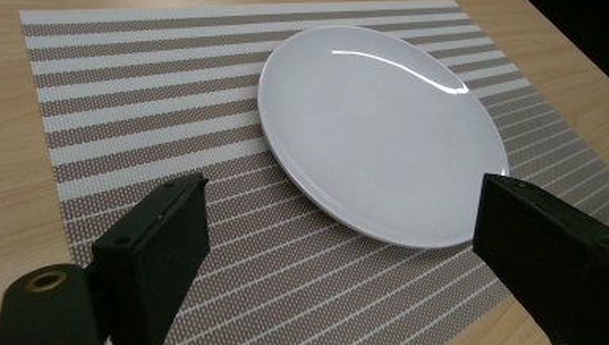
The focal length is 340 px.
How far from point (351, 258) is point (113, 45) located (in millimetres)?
214

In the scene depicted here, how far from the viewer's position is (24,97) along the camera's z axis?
200 millimetres

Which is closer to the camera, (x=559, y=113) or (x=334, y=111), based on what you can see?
(x=334, y=111)

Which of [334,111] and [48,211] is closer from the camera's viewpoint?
[48,211]

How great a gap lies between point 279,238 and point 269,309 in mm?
40

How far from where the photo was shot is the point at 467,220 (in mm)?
228

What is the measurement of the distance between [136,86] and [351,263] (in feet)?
0.58

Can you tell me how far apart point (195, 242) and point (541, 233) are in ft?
0.27

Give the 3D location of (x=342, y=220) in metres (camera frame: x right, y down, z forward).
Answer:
(0.022, 0.028, 0.197)

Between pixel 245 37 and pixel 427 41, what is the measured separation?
0.651 feet

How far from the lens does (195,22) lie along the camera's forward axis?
0.27 m

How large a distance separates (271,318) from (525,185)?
13.7 centimetres

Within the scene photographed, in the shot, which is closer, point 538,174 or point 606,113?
point 538,174

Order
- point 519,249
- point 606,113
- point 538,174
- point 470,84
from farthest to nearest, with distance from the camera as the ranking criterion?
point 606,113, point 470,84, point 538,174, point 519,249

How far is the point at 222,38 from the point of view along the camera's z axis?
272 mm

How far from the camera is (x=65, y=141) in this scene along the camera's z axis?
19.3cm

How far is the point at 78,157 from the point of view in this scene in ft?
0.62

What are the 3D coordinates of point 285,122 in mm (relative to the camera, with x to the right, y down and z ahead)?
(-13, -33, 230)

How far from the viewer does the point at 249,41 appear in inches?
10.97

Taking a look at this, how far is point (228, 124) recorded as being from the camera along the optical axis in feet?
0.76

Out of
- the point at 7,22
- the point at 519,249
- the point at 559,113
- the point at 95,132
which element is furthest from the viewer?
the point at 559,113

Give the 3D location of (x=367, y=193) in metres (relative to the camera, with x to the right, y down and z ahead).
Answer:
(0.042, 0.014, 0.224)

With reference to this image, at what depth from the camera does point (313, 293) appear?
18.9cm
